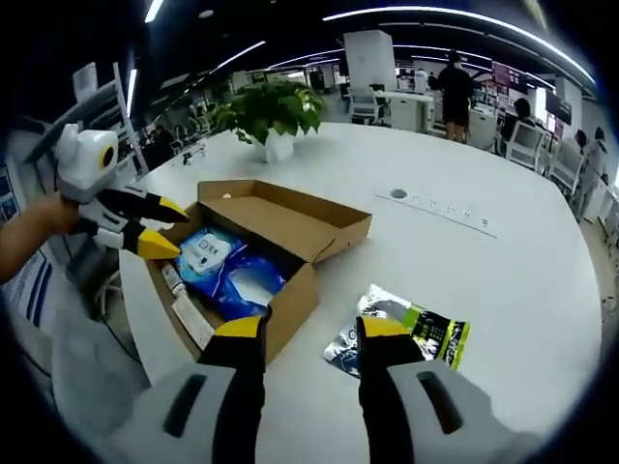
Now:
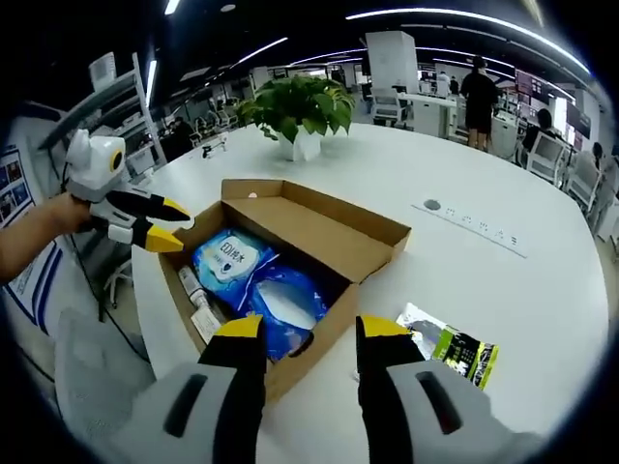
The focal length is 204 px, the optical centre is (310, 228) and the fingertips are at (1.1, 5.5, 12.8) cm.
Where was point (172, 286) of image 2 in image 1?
[157, 284]
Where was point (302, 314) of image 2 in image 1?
[265, 294]
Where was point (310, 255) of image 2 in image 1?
[275, 243]
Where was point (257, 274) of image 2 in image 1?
[228, 263]
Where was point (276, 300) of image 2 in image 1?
[244, 284]
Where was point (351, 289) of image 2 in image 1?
[306, 268]
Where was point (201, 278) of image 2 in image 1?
[181, 273]
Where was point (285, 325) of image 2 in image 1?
[251, 304]
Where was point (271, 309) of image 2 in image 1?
[240, 293]
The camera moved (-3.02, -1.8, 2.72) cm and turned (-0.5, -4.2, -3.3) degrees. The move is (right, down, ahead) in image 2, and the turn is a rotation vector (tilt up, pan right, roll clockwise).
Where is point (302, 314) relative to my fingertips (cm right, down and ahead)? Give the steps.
Same point in image 1: (265, 294)
Lens distortion: small
Without the rotation = (265, 294) rotated by (0.5, 4.2, 3.3) degrees = (277, 289)
Shift in x = 277 − 302 = -25 px
Pixels from centre = 277 − 310 = -33 px
Depth = (focal length × move right − pixels from centre × move ahead) ÷ shift = (204 × (-3.02) − (-33) × 2.72) ÷ (-25) = (-616.08 − (-89.76)) ÷ (-25) = -526.32 ÷ (-25) = 21.1 cm
Right of the camera ≈ -0.9 cm
Down from the camera ≈ 9.5 cm
Offset = (right, down, depth) − fingertips = (-0.9, 9.5, 21.1) − (1.1, 5.5, 12.8) = (-2.0, 4.0, 8.3) cm
Between the fingers? no
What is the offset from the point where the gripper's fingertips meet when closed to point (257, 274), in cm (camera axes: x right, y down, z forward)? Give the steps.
Same point in image 1: (228, 263)
Lens distortion: small
Without the rotation = (228, 263) rotated by (0.5, 4.2, 3.3) degrees = (243, 256)
Shift in y = 256 − 274 = -18 px
Pixels from centre = 256 − 228 = 28 px
Depth = (focal length × move down − pixels from centre × move ahead) ÷ shift = (204 × (-1.8) − 28 × 2.72) ÷ (-18) = (-367.2 − 76.16) ÷ (-18) = -443.36 ÷ (-18) = 24.6 cm
Right of the camera ≈ -6.6 cm
Down from the camera ≈ 5.8 cm
Offset = (right, down, depth) − fingertips = (-6.6, 5.8, 24.6) − (1.1, 5.5, 12.8) = (-7.7, 0.3, 11.8) cm
Between the fingers? no
